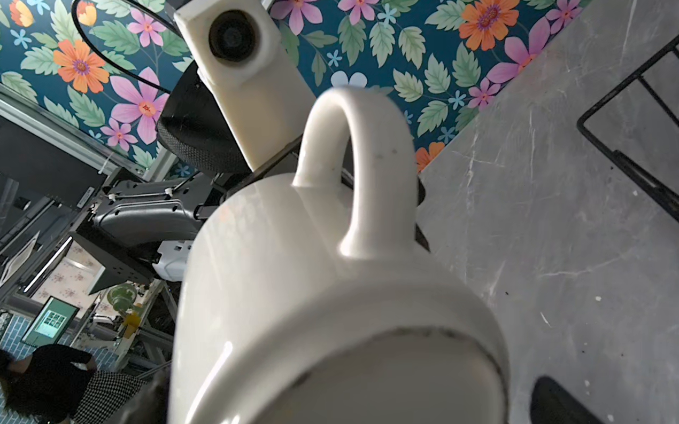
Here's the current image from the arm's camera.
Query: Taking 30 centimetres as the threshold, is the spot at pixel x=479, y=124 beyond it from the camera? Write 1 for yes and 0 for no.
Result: 1
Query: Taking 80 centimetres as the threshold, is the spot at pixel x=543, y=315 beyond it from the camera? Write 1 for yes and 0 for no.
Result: 0
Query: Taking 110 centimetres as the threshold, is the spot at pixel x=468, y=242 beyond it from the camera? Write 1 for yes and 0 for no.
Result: 0
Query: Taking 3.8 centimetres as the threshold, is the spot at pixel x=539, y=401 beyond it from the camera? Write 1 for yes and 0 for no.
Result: 1
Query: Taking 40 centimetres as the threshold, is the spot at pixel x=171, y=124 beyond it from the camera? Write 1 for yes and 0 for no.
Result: 0
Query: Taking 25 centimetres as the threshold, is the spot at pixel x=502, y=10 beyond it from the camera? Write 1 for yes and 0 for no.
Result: 1
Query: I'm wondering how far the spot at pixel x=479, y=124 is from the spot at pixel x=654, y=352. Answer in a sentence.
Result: They're about 39.8 centimetres apart.
